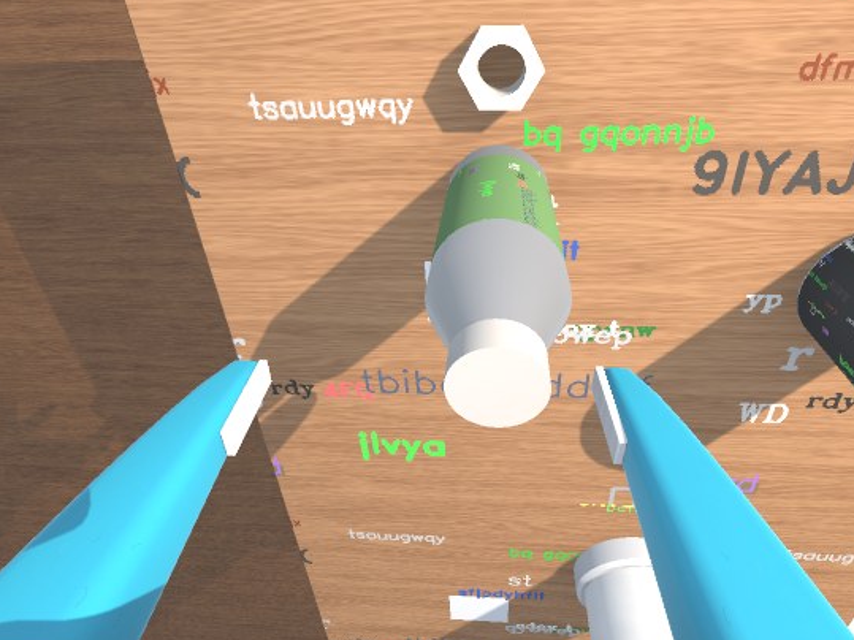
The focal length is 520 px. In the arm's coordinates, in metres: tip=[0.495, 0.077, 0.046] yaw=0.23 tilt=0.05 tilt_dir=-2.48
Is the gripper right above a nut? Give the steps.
Nut: pixel (510, 92)
Spot straight below the gripper: (438, 325)
Gap right in the picture ≈ 0.022 m
Gap up in the picture ≈ 0.054 m
Picture right, in the arm's axes = (cos(yaw), sin(yaw)) = (cos(0.23), sin(0.23)) = (0.974, 0.228)
Picture up, in the arm's axes = (-sin(yaw), cos(yaw)) = (-0.228, 0.974)
Move = gap right · picture right + gap up · picture up = 0.022 · (0.974, 0.228) + 0.054 · (-0.228, 0.974) = (0.009, 0.058) m
Target = tip + move = (0.495, 0.077) + (0.009, 0.058) = (0.504, 0.135) m
Length of the move = √(0.009² + 0.058²) = 0.059 m
Lined up (within 0.02 m)? 0.059 ≥ 0.02, so no
